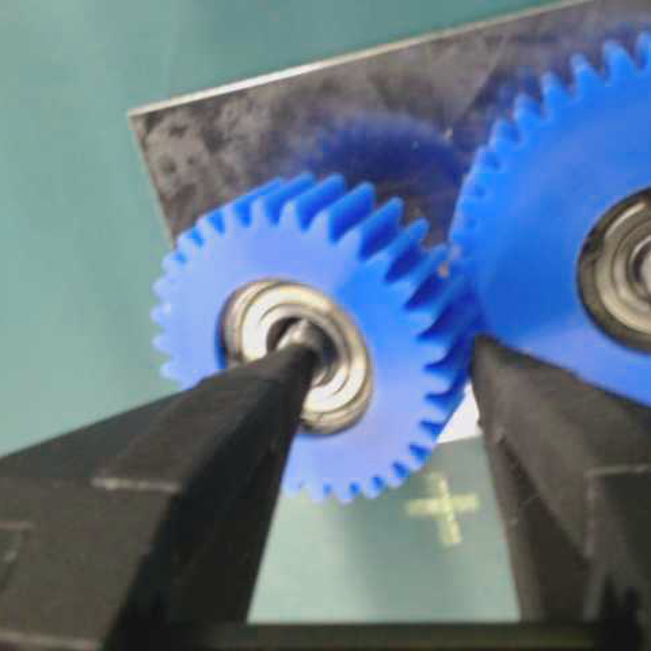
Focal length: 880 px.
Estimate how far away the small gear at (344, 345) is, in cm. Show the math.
Real span ≈ 6.0 cm
Edge pixels: (208, 214), (438, 435)
Apparent span = sqrt((438 - 208)^2 + (435 - 214)^2) = 319 px
Distance = focal length * real span / apparent span = 880 * 6.0 / 319 = 16.6 cm
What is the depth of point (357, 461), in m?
0.17
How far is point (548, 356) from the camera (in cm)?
17.3
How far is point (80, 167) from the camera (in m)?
0.23
